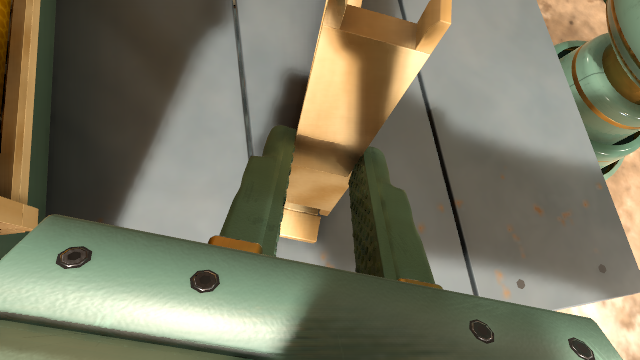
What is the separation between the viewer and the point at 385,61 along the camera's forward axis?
0.301 feet

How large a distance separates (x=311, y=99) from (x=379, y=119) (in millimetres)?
24

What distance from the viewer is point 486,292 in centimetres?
23.8

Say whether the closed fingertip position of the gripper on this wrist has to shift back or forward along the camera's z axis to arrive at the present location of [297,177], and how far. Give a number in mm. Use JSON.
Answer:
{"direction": "forward", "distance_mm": 21}

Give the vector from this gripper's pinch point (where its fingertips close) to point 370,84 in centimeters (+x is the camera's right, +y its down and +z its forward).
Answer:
(1.3, -1.7, -5.2)

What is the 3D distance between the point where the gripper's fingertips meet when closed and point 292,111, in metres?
0.110

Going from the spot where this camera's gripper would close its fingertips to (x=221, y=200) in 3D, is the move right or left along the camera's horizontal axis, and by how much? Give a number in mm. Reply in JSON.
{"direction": "left", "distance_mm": 66}

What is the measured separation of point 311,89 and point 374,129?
0.028m

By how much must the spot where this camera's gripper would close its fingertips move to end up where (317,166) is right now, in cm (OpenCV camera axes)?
(-0.3, 0.4, 0.5)

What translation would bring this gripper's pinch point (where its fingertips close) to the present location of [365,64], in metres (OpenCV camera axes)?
(0.011, -0.021, -0.059)

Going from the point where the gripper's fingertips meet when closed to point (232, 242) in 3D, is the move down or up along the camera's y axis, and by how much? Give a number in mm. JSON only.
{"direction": "down", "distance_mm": 25}

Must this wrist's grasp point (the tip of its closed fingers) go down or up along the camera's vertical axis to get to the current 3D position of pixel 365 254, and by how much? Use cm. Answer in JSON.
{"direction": "down", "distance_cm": 3.3}

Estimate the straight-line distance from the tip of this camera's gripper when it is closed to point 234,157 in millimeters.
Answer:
103

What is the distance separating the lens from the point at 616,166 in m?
0.694

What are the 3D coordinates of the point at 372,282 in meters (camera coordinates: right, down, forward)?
(0.010, 0.020, 0.067)

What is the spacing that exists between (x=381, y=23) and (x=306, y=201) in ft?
0.424

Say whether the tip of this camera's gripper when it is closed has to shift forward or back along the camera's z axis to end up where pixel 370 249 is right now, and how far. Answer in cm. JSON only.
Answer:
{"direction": "back", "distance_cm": 4.9}

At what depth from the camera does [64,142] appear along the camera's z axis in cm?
22.1

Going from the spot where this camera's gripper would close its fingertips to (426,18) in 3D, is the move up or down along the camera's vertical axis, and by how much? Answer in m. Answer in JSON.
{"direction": "up", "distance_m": 0.028}

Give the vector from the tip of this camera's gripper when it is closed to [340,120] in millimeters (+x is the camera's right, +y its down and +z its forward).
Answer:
(5, -10, -32)
